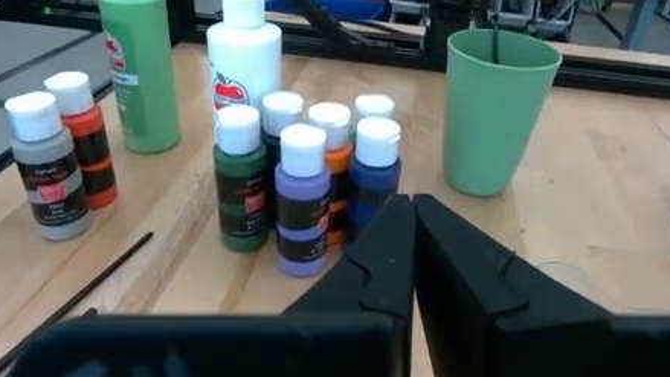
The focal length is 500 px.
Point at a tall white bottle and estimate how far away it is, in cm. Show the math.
Location: (244, 58)
Edge pixels: (208, 46), (281, 46)
Span in pixels = 281 − 208 = 73 px
Physical span ≈ 4.7 cm
Distance from the camera = focal length × physical span / span in pixels = 500 × 4.7 / 73 = 32.2 cm
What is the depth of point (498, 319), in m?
0.058
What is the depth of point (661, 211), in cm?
41.3
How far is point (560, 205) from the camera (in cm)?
41.2
